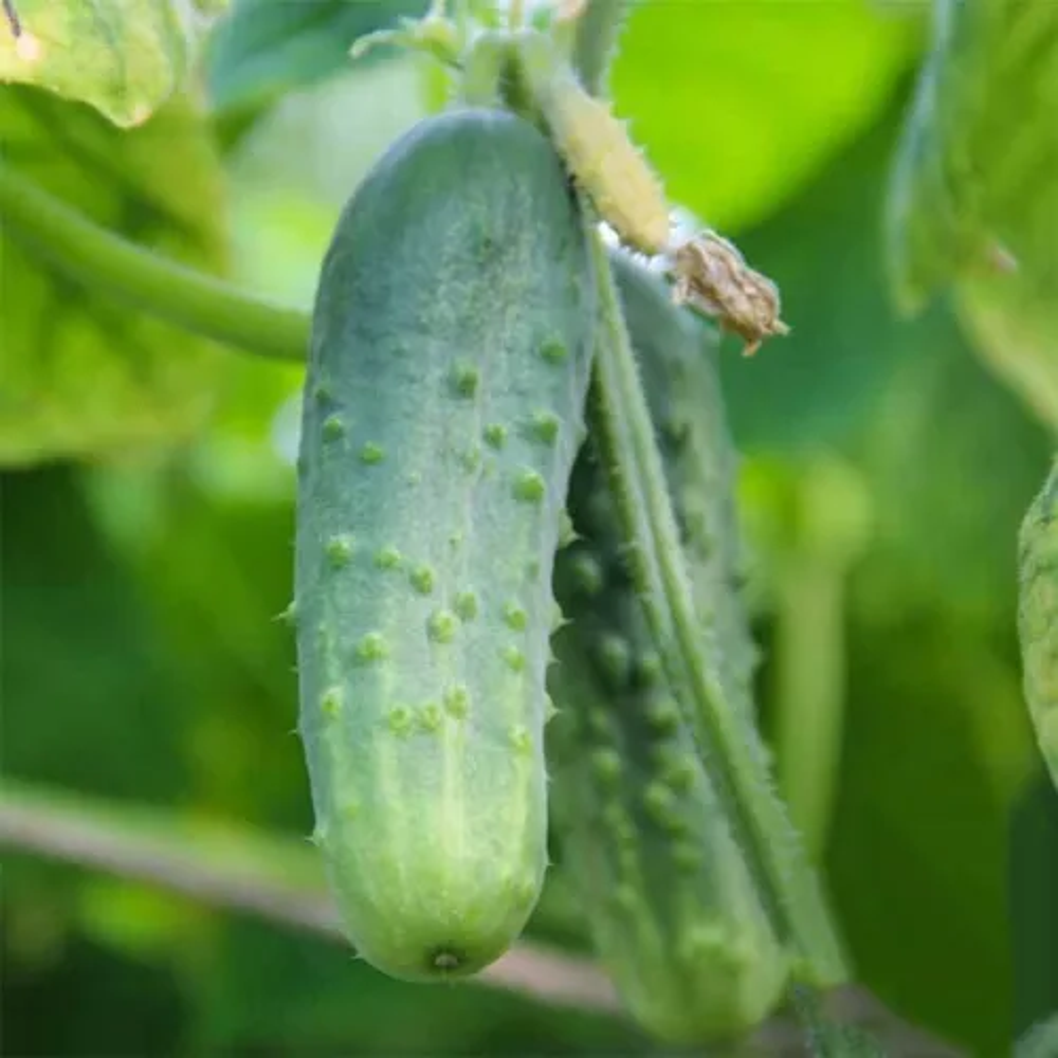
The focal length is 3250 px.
Need to know how long the dried flower remnant at (726, 290) is before moving on. Reply in plain English. Answer: Based on the photo, the length of the dried flower remnant at (726, 290) is estimated at 1.8 cm.
Need to know how long the smaller cucumber at (637, 724) is before moving on. Reply in plain English. Answer: Based on the photo, the length of the smaller cucumber at (637, 724) is estimated at 11.5 cm.
Need to know how long the cucumber stem at (686, 654) is before moving on. Reply in plain English. Answer: Based on the photo, the length of the cucumber stem at (686, 654) is estimated at 11.0 cm.
Need to know how long the cucumber at (441, 534) is before moving on. Reply in plain English. Answer: Based on the photo, the length of the cucumber at (441, 534) is estimated at 11.0 cm.
What's the grasp width for the smaller cucumber at (637, 724)? Reply in plain English. Answer: From the image, the width of the smaller cucumber at (637, 724) is estimated at 2.9 cm.
Tell me the distance between the camera and the cucumber at (441, 534). Reply in plain English. Answer: In this image, the depth of the cucumber at (441, 534) is roughly 40.8 cm.
